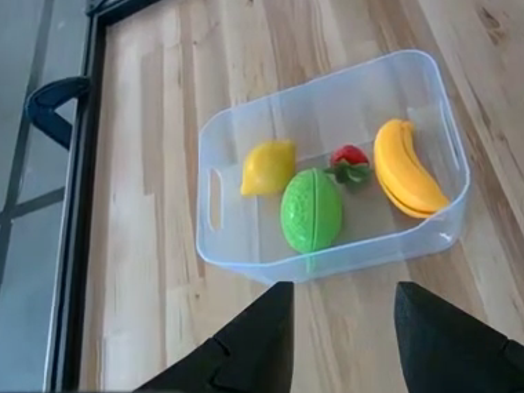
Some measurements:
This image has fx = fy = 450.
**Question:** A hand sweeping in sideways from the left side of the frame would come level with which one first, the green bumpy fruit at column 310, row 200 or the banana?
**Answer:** the green bumpy fruit

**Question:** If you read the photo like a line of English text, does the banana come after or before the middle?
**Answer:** after

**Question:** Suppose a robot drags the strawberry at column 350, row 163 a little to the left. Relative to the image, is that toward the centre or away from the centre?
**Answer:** toward the centre

